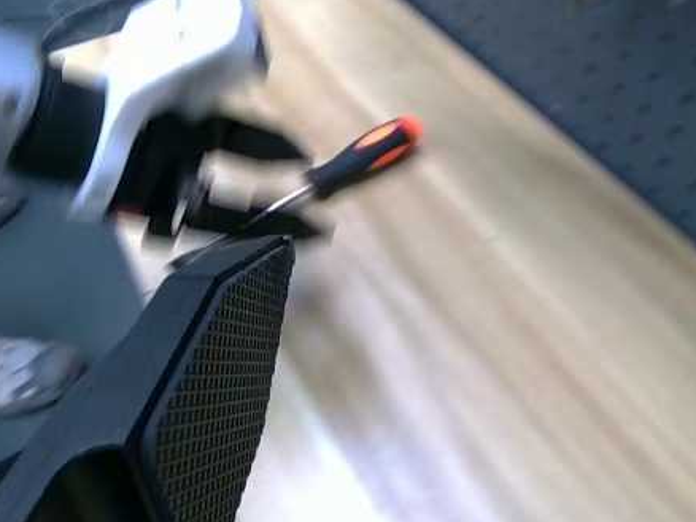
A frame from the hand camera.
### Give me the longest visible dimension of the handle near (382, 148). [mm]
89 millimetres.

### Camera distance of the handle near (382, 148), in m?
0.422 metres.

